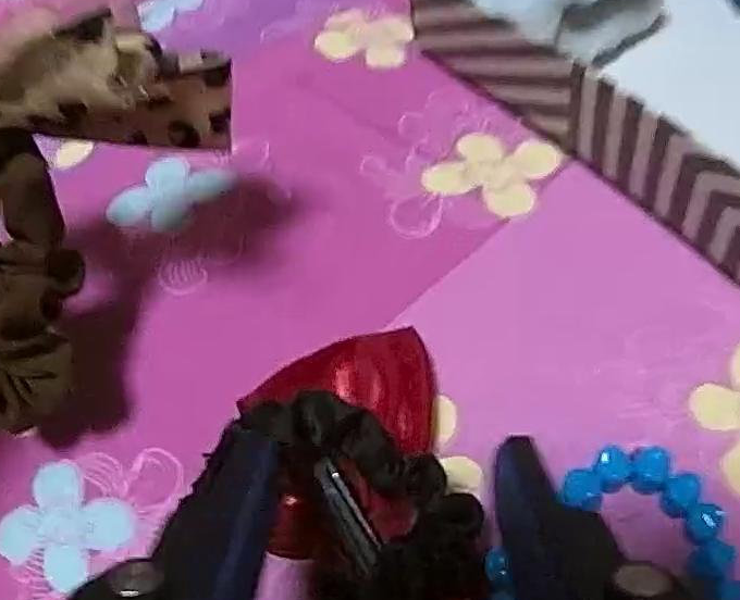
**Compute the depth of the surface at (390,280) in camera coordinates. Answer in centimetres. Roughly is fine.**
19 centimetres

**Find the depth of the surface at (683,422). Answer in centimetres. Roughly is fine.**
15 centimetres

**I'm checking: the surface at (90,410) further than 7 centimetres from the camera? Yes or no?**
yes

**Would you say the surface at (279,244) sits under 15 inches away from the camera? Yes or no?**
yes

